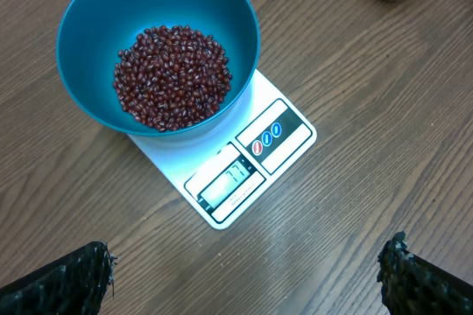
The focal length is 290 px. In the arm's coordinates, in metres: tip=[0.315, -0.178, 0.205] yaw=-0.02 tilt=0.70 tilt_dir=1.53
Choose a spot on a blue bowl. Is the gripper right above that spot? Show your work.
Blue bowl: at (102, 23)
Spot straight below the gripper: (243, 238)
Offset right in the image: about -0.138 m
Offset up in the image: about 0.198 m
Image right, in the arm's axes = (cos(yaw), sin(yaw)) = (cos(-0.02), sin(-0.02)) = (1.000, -0.020)
Image up, in the arm's axes = (-sin(yaw), cos(yaw)) = (0.020, 1.000)
Move = offset right * image right + offset up * image up = -0.138 * (1.000, -0.020) + 0.198 * (0.020, 1.000) = (-0.134, 0.201) m
Target = tip + move = (0.315, -0.178) + (-0.134, 0.201) = (0.181, 0.023) m
Length of the move = sqrt((-0.134)^2 + 0.201^2) = 0.242 m
Lined up (within 0.02 m)? 0.242 >= 0.02, so no
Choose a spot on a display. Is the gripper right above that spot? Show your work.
Display: at (233, 176)
Spot straight below the gripper: (243, 238)
Offset right in the image: about -0.011 m
Offset up in the image: about 0.064 m
Image right, in the arm's axes = (cos(yaw), sin(yaw)) = (cos(-0.02), sin(-0.02)) = (1.000, -0.020)
Image up, in the arm's axes = (-sin(yaw), cos(yaw)) = (0.020, 1.000)
Move = offset right * image right + offset up * image up = -0.011 * (1.000, -0.020) + 0.064 * (0.020, 1.000) = (-0.010, 0.064) m
Target = tip + move = (0.315, -0.178) + (-0.010, 0.064) = (0.305, -0.114) m
Length of the move = sqrt((-0.010)^2 + 0.064^2) = 0.065 m
Lined up (within 0.02 m)? 0.065 >= 0.02, so no
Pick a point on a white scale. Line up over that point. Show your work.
White scale: at (222, 161)
Spot straight below the gripper: (243, 238)
Offset right in the image: about -0.024 m
Offset up in the image: about 0.079 m
Image right, in the arm's axes = (cos(yaw), sin(yaw)) = (cos(-0.02), sin(-0.02)) = (1.000, -0.020)
Image up, in the arm's axes = (-sin(yaw), cos(yaw)) = (0.020, 1.000)
Move = offset right * image right + offset up * image up = -0.024 * (1.000, -0.020) + 0.079 * (0.020, 1.000) = (-0.022, 0.079) m
Target = tip + move = (0.315, -0.178) + (-0.022, 0.079) = (0.293, -0.099) m
Length of the move = sqrt((-0.022)^2 + 0.079^2) = 0.082 m
Lined up already (within 0.02 m)? 0.082 >= 0.02, so no
